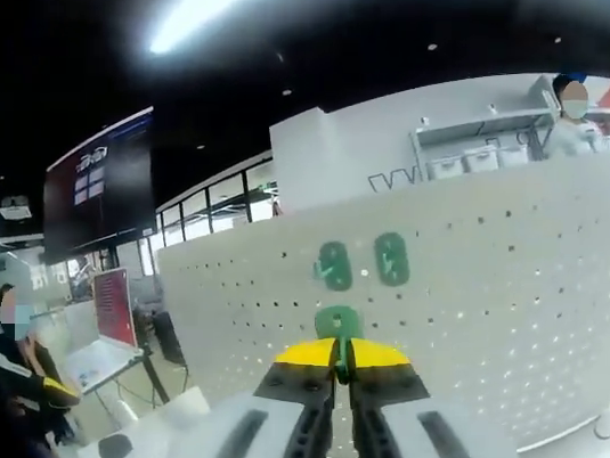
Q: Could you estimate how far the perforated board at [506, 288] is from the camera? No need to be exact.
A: 14 cm
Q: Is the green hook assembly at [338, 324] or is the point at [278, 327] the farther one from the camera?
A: The point at [278, 327]
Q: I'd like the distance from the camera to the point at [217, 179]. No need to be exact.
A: 449 cm
